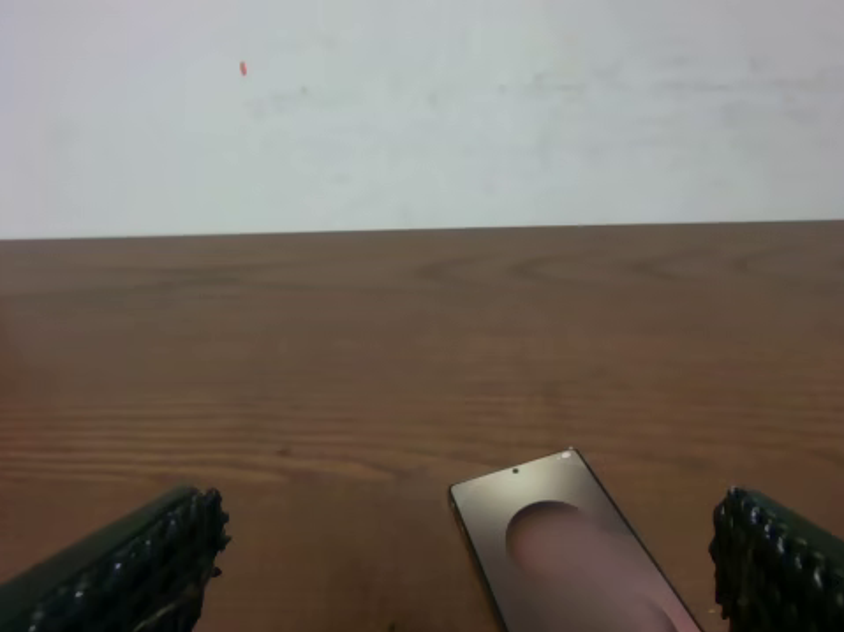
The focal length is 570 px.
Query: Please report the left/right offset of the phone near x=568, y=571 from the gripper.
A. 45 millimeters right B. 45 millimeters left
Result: A
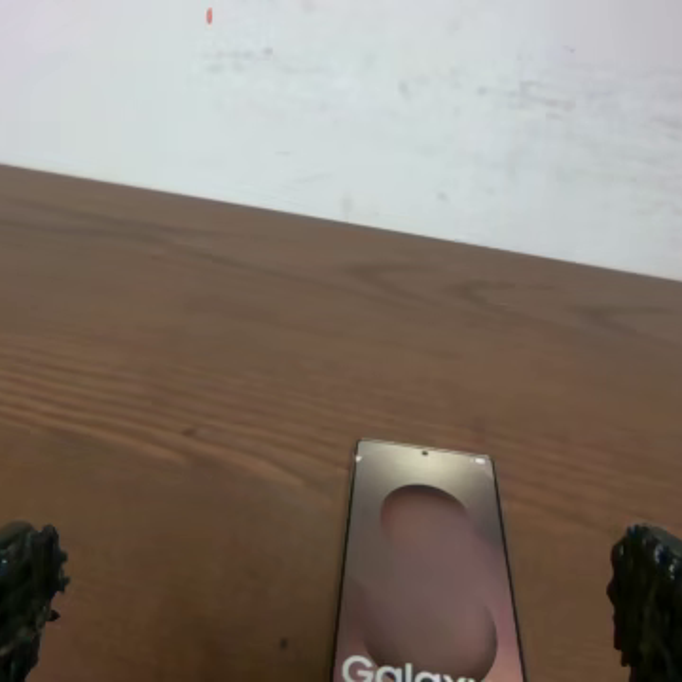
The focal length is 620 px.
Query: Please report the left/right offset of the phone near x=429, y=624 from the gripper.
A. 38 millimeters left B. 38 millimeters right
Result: B
